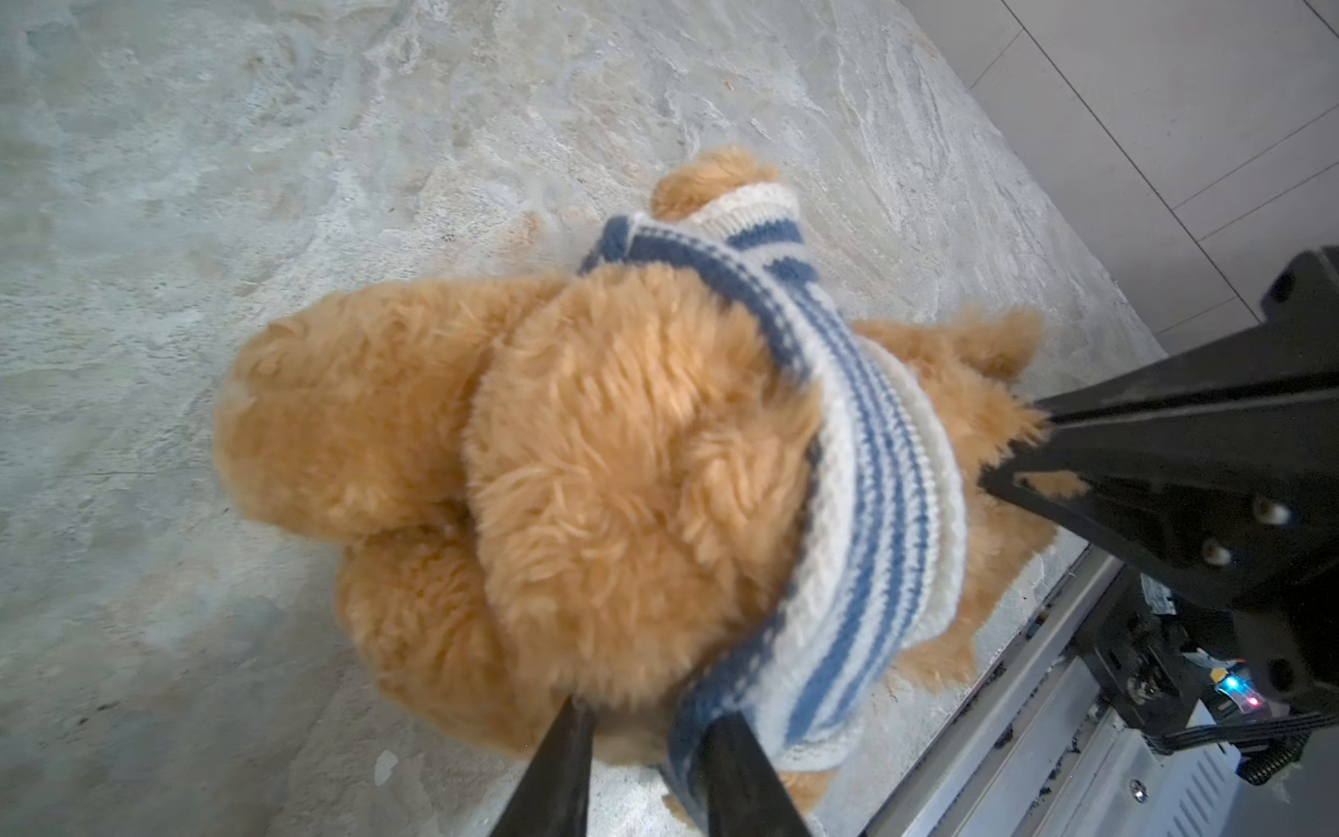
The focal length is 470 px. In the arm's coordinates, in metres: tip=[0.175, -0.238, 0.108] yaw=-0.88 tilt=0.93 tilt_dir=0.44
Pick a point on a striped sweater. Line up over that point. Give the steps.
Striped sweater: pixel (863, 464)
Going straight down, the gripper lands at: (641, 716)
Gap right in the picture ≈ 0.032 m
Gap up in the picture ≈ 0.041 m
Picture right, in the arm's axes = (cos(yaw), sin(yaw)) = (cos(-0.88), sin(-0.88)) = (0.637, -0.771)
Picture up, in the arm's axes = (-sin(yaw), cos(yaw)) = (0.771, 0.637)
Move = gap right * picture right + gap up * picture up = 0.032 * (0.637, -0.771) + 0.041 * (0.771, 0.637) = (0.052, 0.001) m
New position = tip + move = (0.175, -0.238) + (0.052, 0.001) = (0.227, -0.237) m
Length of the move = sqrt(0.052^2 + 0.001^2) = 0.052 m
Lined up before moving (within 0.02 m)? 0.052 >= 0.02, so no
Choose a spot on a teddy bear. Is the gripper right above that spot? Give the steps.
Teddy bear: pixel (616, 450)
Going straight down, the gripper lands at: (641, 716)
Gap right in the picture ≈ -0.012 m
Gap up in the picture ≈ 0.044 m
Picture right, in the arm's axes = (cos(yaw), sin(yaw)) = (cos(-0.88), sin(-0.88)) = (0.637, -0.771)
Picture up, in the arm's axes = (-sin(yaw), cos(yaw)) = (0.771, 0.637)
Move = gap right * picture right + gap up * picture up = -0.012 * (0.637, -0.771) + 0.044 * (0.771, 0.637) = (0.026, 0.037) m
New position = tip + move = (0.175, -0.238) + (0.026, 0.037) = (0.201, -0.201) m
Length of the move = sqrt(0.026^2 + 0.037^2) = 0.045 m
Lined up (within 0.02 m)? 0.045 >= 0.02, so no
